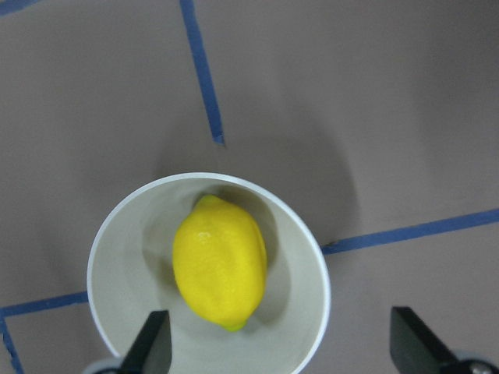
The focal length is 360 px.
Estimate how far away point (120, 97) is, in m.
0.27
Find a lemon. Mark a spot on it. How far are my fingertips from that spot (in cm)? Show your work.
Where the fingertips would meet: at (277, 317), depth ~ 16.0 cm
Lemon: at (219, 245), depth ~ 23.5 cm
Forward = object depth - fingertip depth = 23.5 - 16.0 = 7.5 cm
Right of the fingertips ~ -3.2 cm
Down from the fingertips ~ -1.9 cm
Total distance = sqrt(forward**2 + right**2 + down**2) = sqrt(7.5**2 + (-3.2)**2 + (-1.9)**2) = 8.4 cm
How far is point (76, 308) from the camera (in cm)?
31.5
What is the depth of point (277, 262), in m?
0.28
